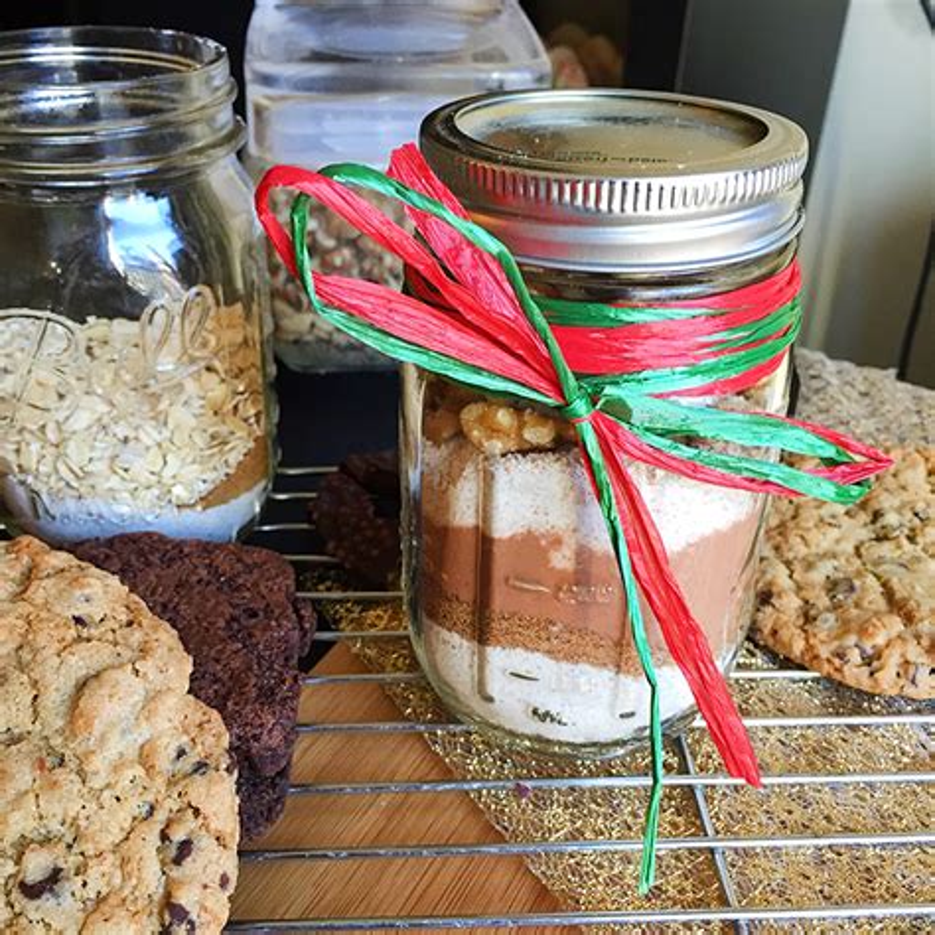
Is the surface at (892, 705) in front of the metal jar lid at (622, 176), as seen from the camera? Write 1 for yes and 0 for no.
0
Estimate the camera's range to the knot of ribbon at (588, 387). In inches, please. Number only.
15.4
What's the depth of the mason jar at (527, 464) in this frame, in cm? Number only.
40.7
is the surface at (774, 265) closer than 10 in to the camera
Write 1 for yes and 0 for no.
0
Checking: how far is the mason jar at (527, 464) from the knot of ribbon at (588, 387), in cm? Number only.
2.7
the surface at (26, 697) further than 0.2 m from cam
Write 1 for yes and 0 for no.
1
